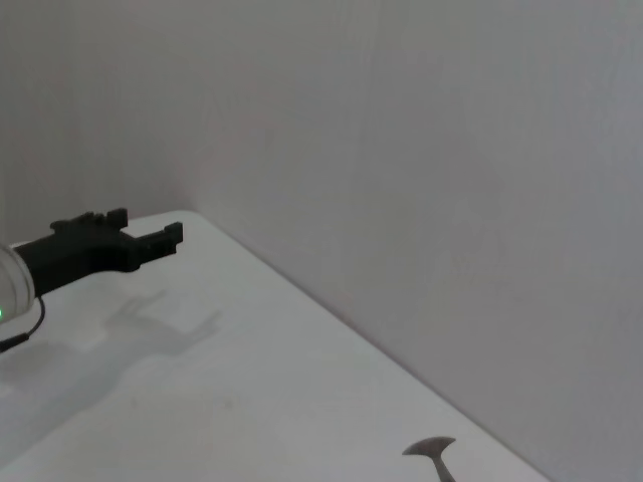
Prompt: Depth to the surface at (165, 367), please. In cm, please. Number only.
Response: 55.6

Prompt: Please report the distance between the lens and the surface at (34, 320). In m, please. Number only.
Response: 0.586

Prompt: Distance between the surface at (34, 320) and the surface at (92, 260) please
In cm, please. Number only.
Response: 13.0

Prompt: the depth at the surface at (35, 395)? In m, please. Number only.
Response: 0.506

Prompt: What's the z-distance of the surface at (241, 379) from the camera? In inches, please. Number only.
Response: 22.0

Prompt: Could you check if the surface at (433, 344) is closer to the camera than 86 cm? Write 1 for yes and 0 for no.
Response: 1

